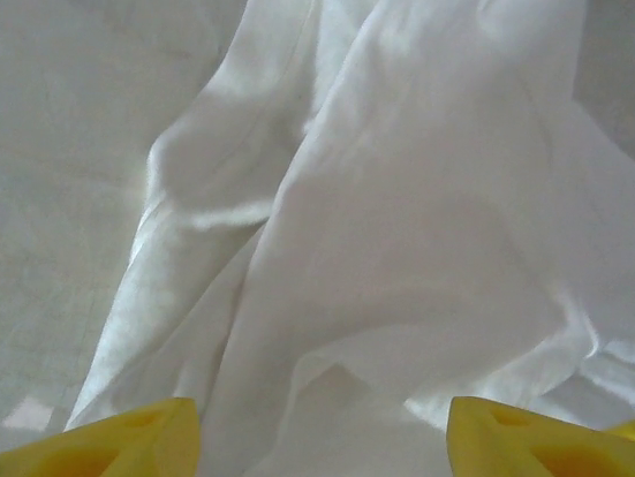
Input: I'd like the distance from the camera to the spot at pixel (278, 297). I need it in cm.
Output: Approximately 18.3 cm.
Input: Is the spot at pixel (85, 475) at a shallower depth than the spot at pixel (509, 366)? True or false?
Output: True.
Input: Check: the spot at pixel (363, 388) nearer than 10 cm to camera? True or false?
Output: False.
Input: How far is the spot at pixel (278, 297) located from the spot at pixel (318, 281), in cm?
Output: Approximately 1.9 cm.
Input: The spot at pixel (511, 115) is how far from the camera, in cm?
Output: Approximately 23.2 cm.
